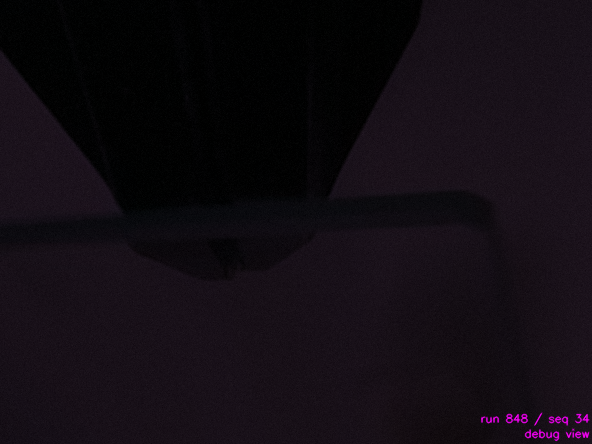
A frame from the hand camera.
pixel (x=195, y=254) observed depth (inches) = 3.3
